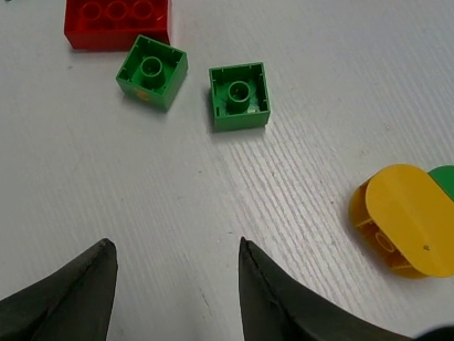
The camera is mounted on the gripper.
With respect to the picture, does the red lego seen at (104, 18) head down or up to reach the green brick seen at (154, 71)?
down
is the red lego seen at (104, 18) left of your jaws? Return a boolean.
true
The green brick seen at (154, 71) left or right of gripper?
left
Would a 35 cm advance along the gripper axis move the fingertips beyond the level of the green brick seen at (154, 71)? Return a boolean.
true
